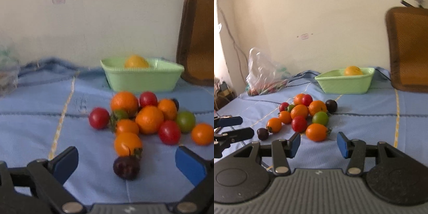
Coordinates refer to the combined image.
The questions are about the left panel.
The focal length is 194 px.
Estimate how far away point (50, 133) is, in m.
0.242
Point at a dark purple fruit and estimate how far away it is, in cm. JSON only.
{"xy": [126, 167], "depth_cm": 17.5}
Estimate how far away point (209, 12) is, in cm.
50.1
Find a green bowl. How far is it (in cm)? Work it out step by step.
Pixel: (143, 78)
Edges: (105, 74), (180, 76)
Size in the image = sqrt((180 - 105)**2 + (76 - 74)**2) = 75 px
Real size ~ 15.3 cm
Distance = focal length * real size / size in the image = 194 * 15.3 / 75 = 39.6 cm
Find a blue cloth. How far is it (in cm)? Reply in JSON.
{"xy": [20, 129], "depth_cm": 24.4}
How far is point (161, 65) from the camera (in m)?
0.504
